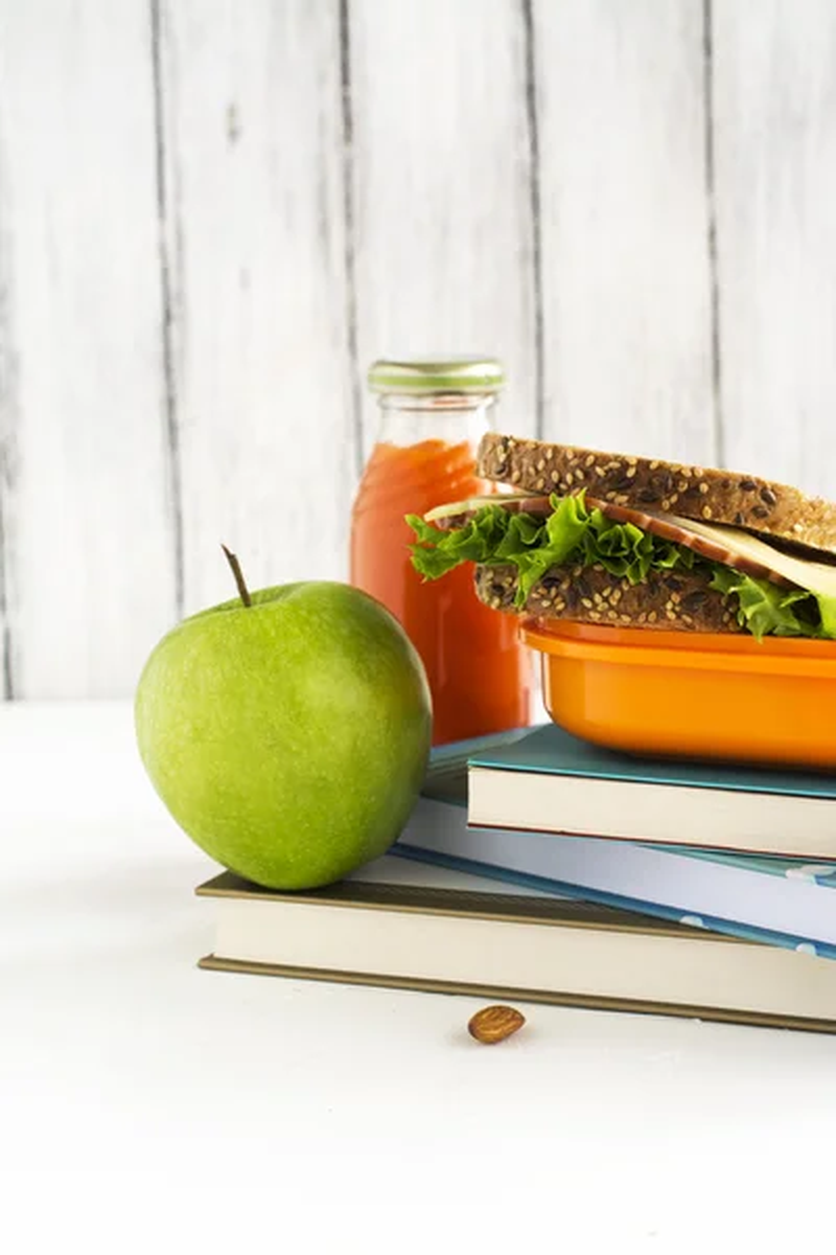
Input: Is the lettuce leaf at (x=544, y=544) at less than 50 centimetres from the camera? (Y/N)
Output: N
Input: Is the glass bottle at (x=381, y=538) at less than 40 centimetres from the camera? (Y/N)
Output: N
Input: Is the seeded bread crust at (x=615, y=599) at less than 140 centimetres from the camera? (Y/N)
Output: Y
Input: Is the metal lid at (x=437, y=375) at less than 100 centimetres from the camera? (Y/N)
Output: Y
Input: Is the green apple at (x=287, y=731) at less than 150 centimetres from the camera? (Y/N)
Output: Y
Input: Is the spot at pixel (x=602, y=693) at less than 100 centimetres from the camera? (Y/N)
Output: Y
